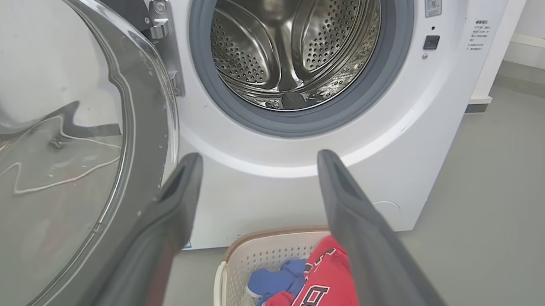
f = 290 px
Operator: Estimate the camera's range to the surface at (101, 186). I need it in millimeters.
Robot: 322 mm
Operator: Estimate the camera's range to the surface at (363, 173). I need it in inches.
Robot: 22.7 in
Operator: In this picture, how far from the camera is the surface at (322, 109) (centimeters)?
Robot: 53.1 cm
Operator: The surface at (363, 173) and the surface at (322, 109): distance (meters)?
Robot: 0.155 m
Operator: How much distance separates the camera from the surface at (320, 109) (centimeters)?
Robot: 53.4 cm
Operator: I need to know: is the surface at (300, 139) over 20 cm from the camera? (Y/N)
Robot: Y
